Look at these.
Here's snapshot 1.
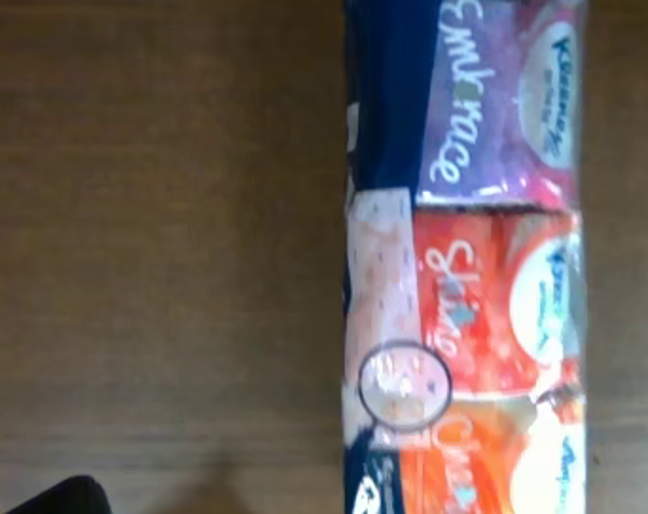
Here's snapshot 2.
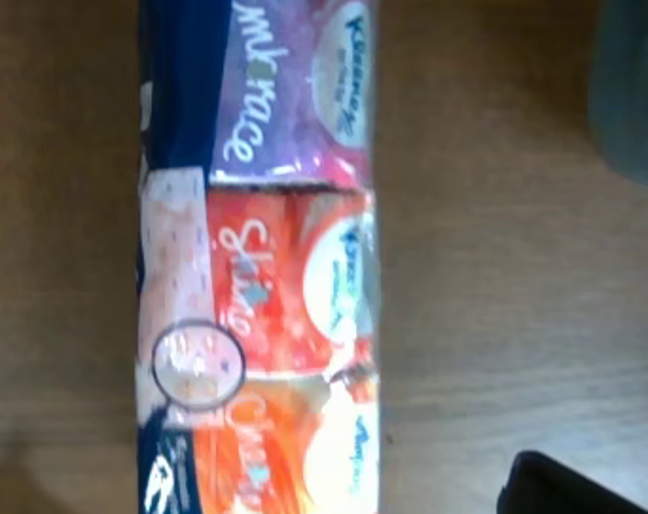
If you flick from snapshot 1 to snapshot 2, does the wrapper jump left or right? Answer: left
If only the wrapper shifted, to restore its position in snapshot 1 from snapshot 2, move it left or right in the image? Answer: right
